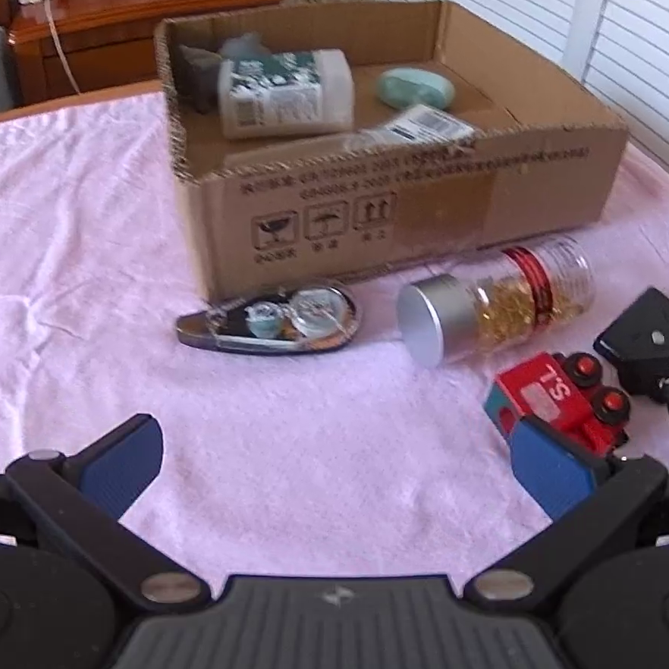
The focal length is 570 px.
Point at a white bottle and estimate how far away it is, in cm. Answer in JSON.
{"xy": [284, 93], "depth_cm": 33.1}
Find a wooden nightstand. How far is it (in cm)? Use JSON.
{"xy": [139, 14], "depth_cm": 82.0}
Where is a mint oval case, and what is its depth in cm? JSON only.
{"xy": [416, 89], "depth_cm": 39.2}
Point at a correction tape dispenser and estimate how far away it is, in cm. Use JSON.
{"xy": [276, 317], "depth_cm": 26.4}
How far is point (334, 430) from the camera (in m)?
0.23
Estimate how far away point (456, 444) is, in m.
0.23
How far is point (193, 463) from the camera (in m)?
0.22
